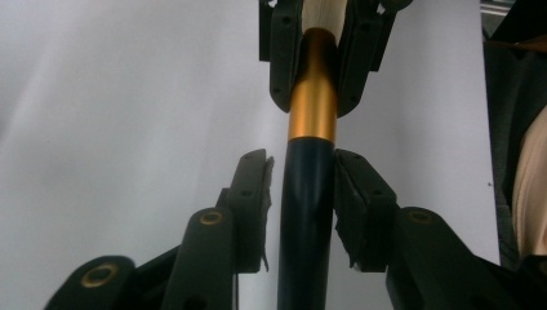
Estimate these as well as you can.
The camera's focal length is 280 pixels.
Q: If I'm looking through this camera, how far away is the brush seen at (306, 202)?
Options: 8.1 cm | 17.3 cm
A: 8.1 cm
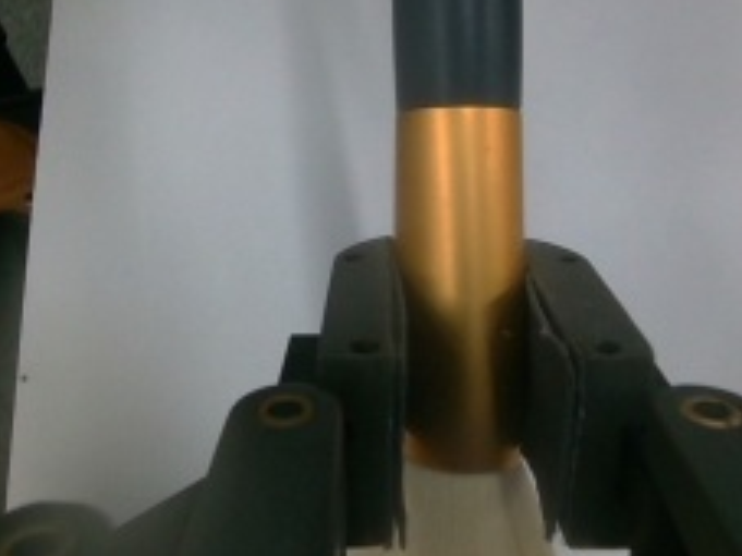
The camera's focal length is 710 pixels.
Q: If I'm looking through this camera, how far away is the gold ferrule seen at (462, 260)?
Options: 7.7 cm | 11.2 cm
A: 7.7 cm
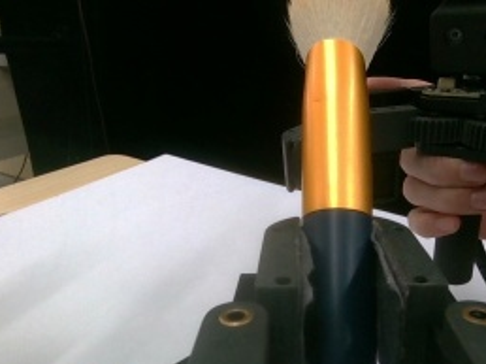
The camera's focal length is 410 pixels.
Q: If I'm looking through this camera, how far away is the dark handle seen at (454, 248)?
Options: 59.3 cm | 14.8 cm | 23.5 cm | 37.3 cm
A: 23.5 cm
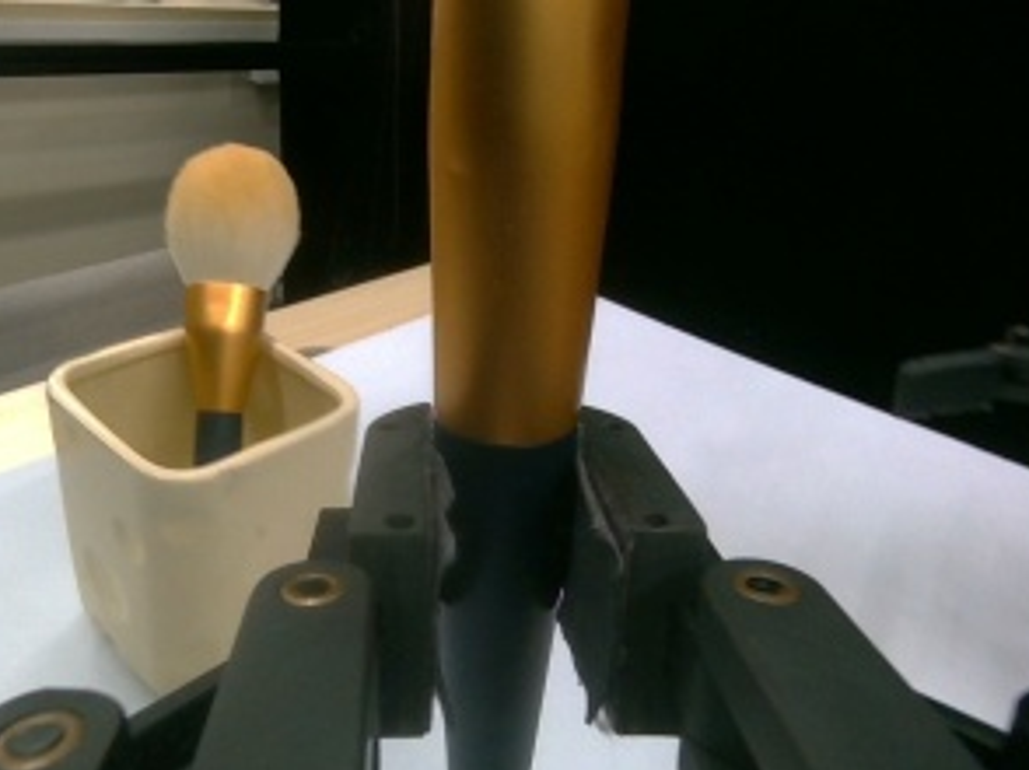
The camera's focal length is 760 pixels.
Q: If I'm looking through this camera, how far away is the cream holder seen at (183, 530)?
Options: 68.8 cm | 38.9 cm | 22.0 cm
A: 22.0 cm
